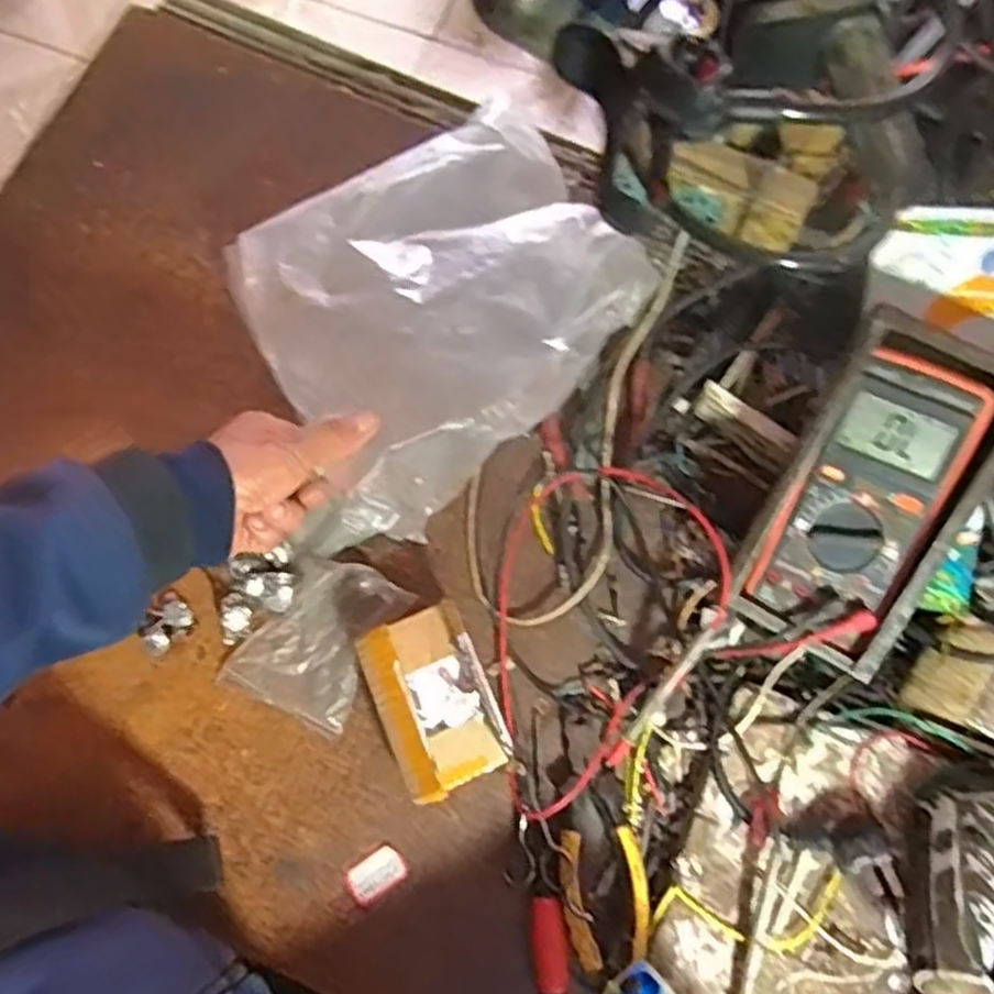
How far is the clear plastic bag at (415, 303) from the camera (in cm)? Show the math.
Opposite edges: (497, 101), (301, 551)
Real size ≈ 34.1 cm
Size in the image = sqrt((497 - 301)^2 + (551 - 101)^2) = 491 px
Focal length ≈ 860 px
Distance from the camera = focal length * real size / size in the image = 860 * 34.1 / 491 = 59.7 cm
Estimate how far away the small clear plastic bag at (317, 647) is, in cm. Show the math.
Opposite edges: (362, 564), (280, 710)
Real size ≈ 11.5 cm
Size in the image = sqrt((362 - 280)^2 + (710 - 564)^2) = 167 px
Distance from the camera = focal length * real size / size in the image = 860 * 11.5 / 167 = 59.2 cm
